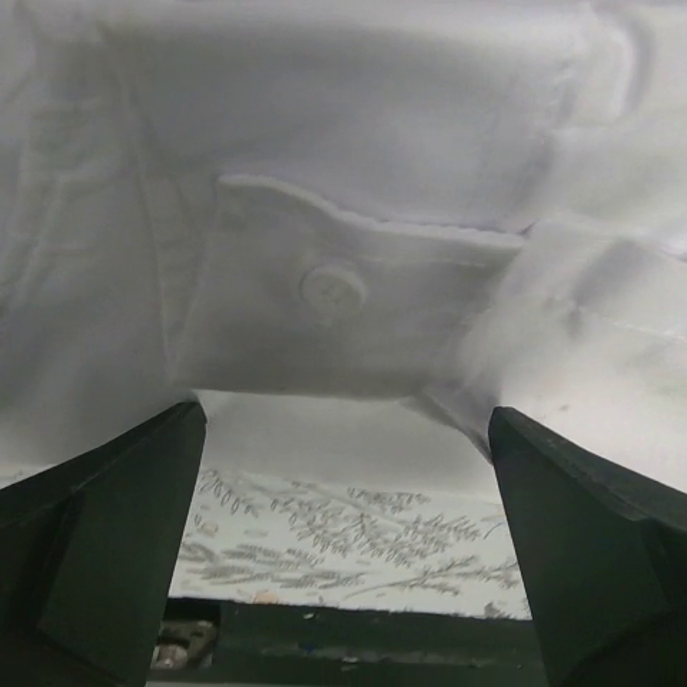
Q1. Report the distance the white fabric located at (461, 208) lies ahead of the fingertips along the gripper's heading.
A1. Approximately 1.7 cm

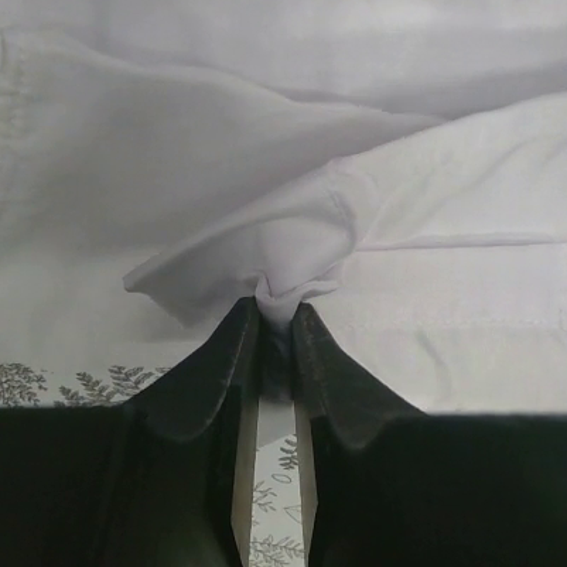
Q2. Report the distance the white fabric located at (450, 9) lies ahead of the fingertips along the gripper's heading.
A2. Approximately 6.2 cm

